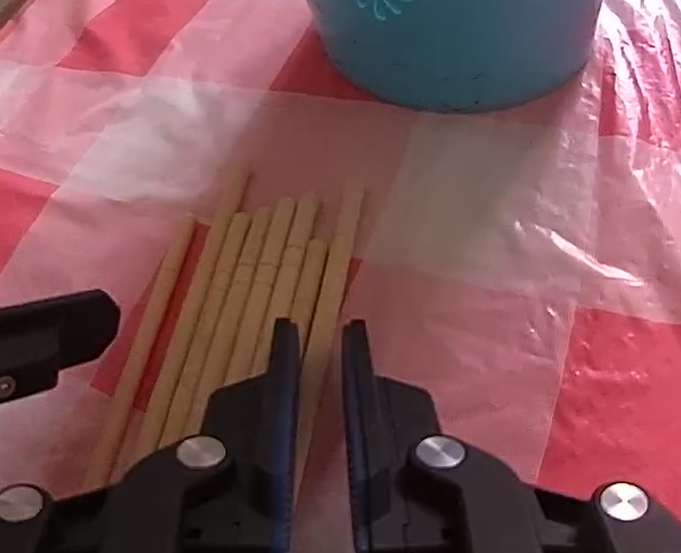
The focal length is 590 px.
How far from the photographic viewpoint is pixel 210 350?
142 millimetres

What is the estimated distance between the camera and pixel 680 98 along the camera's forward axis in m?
0.158

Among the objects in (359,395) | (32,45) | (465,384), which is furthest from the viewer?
(32,45)

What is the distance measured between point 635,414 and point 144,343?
120 millimetres

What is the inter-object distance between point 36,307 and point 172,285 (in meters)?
0.047

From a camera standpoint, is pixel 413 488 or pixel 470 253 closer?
pixel 413 488

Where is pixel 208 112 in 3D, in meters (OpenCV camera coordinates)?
(-0.045, -0.055, 0.191)

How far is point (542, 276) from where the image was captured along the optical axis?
13.9 cm

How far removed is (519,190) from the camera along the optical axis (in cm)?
15.3

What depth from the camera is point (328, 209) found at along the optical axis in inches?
6.34

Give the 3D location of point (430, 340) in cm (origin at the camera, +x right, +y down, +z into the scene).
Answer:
(2.1, 1.5, 13.5)

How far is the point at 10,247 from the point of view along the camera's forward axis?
0.569 ft

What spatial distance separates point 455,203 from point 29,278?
0.129 meters

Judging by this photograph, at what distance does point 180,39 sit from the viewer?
21.8 centimetres

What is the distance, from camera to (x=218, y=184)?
173mm

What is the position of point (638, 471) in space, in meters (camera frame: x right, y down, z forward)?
(0.063, 0.043, 0.109)

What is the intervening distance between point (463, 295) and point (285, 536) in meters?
0.082

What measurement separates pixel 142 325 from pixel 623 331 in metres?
0.120

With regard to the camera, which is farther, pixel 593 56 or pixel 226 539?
pixel 593 56

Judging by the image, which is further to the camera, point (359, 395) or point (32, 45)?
point (32, 45)

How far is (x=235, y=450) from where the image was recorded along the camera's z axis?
8.8cm

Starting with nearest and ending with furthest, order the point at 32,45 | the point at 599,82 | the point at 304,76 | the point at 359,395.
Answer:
1. the point at 359,395
2. the point at 599,82
3. the point at 304,76
4. the point at 32,45

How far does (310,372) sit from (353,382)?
34 mm
